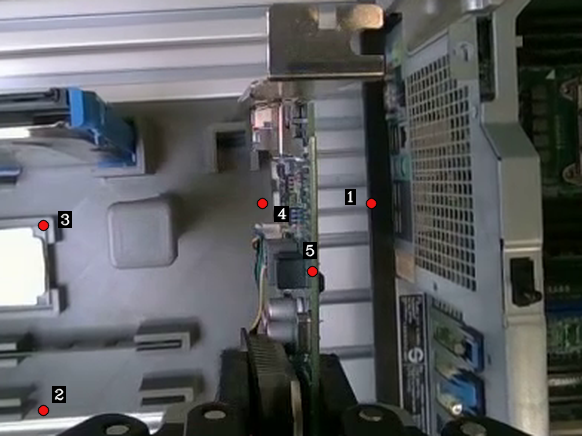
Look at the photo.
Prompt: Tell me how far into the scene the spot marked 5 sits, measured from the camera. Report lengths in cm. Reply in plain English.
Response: In camera coordinates, the spot marked 5 has a depth of 15.1 cm.

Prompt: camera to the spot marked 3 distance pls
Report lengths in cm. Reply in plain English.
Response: The spot marked 3 appears at a camera distance of 37.0 cm.

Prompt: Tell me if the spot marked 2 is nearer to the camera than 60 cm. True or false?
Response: True

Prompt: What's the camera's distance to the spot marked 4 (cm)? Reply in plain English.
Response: From where the picture was taken, the spot marked 4 is about 39.5 cm away.

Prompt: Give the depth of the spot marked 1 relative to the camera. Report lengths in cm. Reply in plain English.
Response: Relative to the camera, the spot marked 1 sits at a depth of 38.9 cm.

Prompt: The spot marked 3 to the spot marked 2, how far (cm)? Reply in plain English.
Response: Measured point to point, the spot marked 3 and the spot marked 2 are 12.7 cm apart.

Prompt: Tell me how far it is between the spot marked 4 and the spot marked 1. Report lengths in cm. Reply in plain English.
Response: The estimated distance from the spot marked 1 to the spot marked 4 is 7.2 cm.

